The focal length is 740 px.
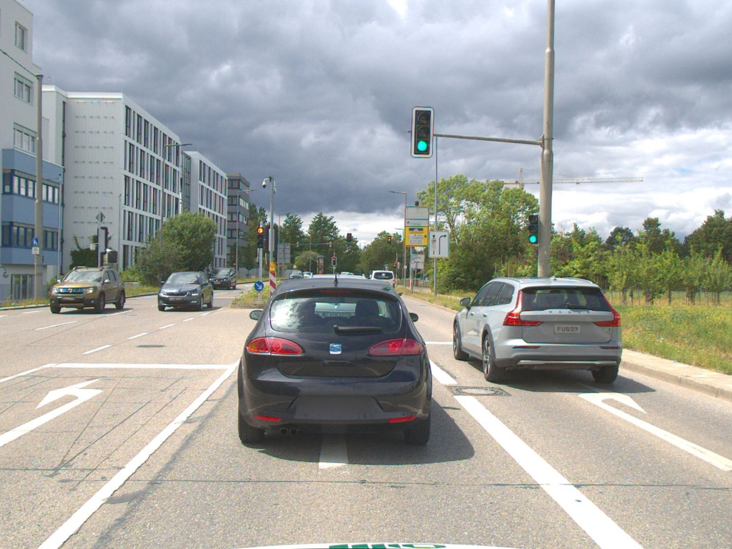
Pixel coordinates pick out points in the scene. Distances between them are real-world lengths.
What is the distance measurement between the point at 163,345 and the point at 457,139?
1123 cm

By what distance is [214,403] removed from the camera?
339 inches

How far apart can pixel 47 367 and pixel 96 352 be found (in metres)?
2.37

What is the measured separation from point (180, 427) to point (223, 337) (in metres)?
10.0

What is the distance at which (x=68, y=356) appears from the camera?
43.2ft

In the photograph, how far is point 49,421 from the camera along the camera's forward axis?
7.49 meters

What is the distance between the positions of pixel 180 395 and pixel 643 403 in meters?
5.66

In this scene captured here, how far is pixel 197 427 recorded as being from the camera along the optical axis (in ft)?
23.8

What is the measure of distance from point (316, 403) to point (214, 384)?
172 inches

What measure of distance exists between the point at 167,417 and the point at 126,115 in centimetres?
7498

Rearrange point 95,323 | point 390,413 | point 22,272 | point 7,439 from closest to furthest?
point 390,413 < point 7,439 < point 95,323 < point 22,272

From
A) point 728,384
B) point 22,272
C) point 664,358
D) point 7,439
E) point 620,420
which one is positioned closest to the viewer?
point 7,439

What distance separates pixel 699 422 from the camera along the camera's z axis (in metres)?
7.89

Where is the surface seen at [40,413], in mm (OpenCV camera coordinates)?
(-3486, 1421, 7854)

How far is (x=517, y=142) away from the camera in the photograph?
73.0ft

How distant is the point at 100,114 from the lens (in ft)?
251

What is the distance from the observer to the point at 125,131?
77012 mm

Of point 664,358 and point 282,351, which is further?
point 664,358

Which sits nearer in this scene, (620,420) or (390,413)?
(390,413)

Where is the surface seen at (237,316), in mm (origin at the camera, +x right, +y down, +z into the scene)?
(-4406, 1387, 25283)

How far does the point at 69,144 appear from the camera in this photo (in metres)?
76.6

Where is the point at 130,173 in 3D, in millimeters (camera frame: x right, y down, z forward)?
(-25338, -10374, 78894)

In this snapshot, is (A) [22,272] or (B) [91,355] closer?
(B) [91,355]
